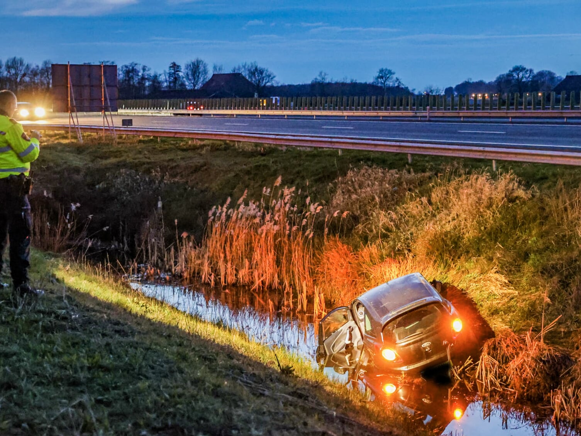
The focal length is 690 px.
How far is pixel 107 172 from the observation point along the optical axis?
80.7ft

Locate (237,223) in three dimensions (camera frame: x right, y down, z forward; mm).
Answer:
(-1222, 117, 16051)

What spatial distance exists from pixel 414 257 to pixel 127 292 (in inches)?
219

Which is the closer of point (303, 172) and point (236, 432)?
point (236, 432)

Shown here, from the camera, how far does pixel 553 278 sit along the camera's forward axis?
11293 millimetres

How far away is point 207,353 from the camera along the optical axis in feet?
23.4

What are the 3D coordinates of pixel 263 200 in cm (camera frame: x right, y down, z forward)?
(-74, -49, 1916)

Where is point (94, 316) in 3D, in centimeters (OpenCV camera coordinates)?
(-217, 109, 760)

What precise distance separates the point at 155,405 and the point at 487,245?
8907 millimetres

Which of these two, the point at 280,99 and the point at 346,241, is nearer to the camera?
the point at 346,241

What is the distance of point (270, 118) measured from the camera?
38452mm

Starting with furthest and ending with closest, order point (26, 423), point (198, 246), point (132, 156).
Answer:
point (132, 156) > point (198, 246) > point (26, 423)

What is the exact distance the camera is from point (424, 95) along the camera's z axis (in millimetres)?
37556

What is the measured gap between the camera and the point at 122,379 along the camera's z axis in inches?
228

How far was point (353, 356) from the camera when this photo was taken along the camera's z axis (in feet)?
34.0

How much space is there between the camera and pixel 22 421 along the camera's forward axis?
15.6ft

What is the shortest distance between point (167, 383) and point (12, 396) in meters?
1.26

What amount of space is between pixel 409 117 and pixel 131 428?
99.6ft

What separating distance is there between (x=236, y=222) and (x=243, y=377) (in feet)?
35.9

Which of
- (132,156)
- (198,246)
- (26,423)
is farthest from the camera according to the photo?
(132,156)

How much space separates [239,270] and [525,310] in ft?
20.9

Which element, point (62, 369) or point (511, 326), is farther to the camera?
point (511, 326)

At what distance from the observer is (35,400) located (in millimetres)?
5102
